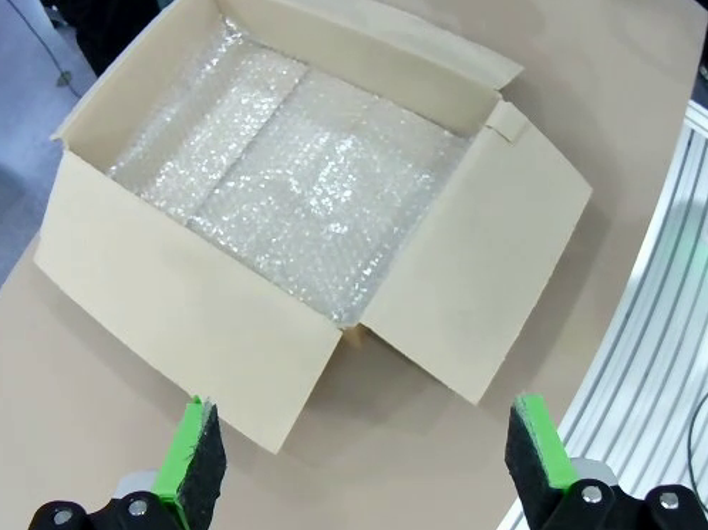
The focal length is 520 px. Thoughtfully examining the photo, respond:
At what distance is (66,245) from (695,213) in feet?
2.71

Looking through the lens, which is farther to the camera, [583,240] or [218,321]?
[583,240]

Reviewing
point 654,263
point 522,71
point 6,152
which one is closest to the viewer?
point 522,71

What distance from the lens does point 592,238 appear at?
496 millimetres

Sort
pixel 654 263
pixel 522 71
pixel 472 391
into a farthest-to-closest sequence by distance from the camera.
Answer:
1. pixel 654 263
2. pixel 522 71
3. pixel 472 391

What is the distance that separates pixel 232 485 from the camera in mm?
443

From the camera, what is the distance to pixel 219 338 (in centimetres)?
41.5

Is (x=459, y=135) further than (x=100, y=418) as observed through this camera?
Yes

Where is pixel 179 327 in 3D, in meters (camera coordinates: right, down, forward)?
(-0.151, 0.054, 0.427)

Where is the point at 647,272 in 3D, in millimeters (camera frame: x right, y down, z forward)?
(405, 9, 632)

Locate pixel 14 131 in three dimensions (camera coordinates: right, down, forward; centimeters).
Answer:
(-133.8, -53.3, 168.2)

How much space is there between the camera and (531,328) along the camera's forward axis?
1.550 feet

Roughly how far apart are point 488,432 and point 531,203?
21.0 centimetres

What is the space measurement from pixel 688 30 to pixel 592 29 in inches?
6.97

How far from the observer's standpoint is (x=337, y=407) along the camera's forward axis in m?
0.46

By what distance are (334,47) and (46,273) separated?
39.1 cm

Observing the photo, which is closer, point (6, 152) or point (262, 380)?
point (262, 380)

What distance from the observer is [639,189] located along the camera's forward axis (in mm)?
510

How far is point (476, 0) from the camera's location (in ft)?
1.98

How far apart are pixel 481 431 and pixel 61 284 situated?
437 millimetres

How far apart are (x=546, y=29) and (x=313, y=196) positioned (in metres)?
0.38

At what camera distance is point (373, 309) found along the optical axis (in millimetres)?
382

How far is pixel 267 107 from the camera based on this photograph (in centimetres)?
55.8
